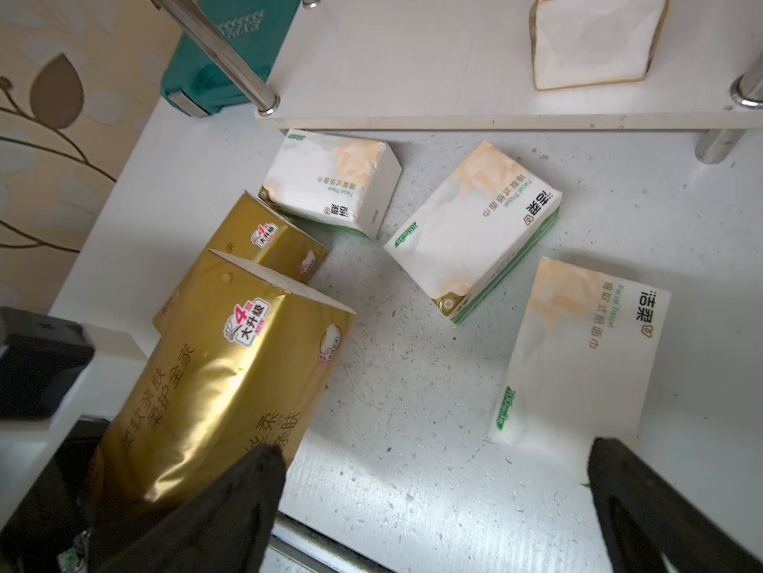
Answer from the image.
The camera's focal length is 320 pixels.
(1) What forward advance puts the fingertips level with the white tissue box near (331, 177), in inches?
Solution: 11.1
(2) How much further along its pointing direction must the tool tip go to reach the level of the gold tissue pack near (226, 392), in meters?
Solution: 0.064
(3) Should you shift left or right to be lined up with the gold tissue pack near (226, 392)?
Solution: left
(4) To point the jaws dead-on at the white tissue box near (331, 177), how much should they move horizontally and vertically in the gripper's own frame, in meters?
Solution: left: 0.105 / up: 0.028
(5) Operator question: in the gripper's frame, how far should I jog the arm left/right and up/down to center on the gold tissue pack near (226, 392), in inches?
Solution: left: 4.3 / down: 1.5
